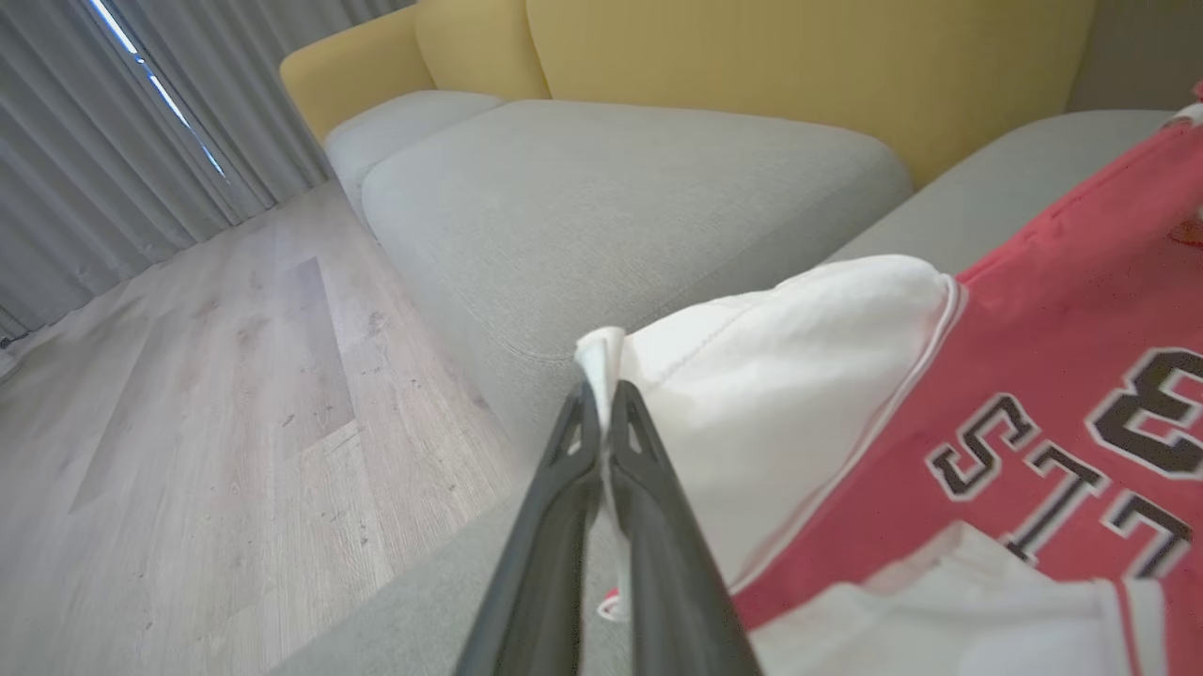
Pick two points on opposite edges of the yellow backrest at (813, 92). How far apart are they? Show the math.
Real span ≈ 110.9 cm
Opposite edges: (550, 92), (1068, 92)
Span in pixels = 1068 − 550 = 518 px
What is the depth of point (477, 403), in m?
0.924
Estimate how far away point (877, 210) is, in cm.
52.7
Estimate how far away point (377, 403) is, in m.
1.016
